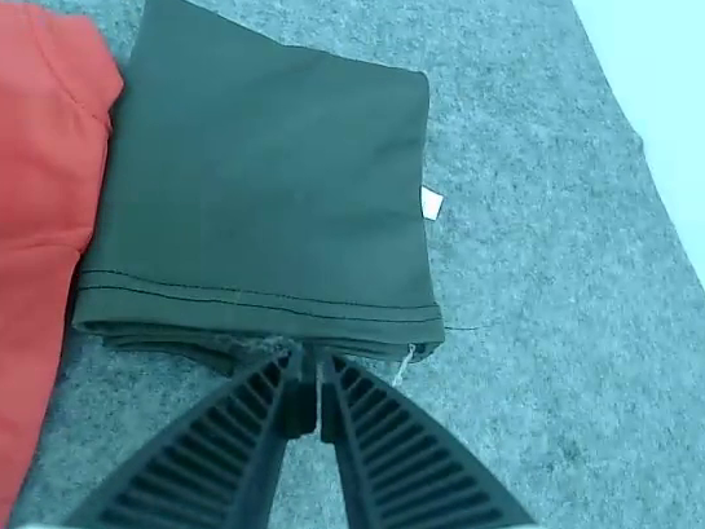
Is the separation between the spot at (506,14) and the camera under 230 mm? No
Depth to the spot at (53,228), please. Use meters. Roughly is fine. 0.20
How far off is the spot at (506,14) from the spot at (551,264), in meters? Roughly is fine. 0.21
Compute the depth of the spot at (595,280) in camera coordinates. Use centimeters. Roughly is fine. 38
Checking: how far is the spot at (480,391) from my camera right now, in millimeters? 306
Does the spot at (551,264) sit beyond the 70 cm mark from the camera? No
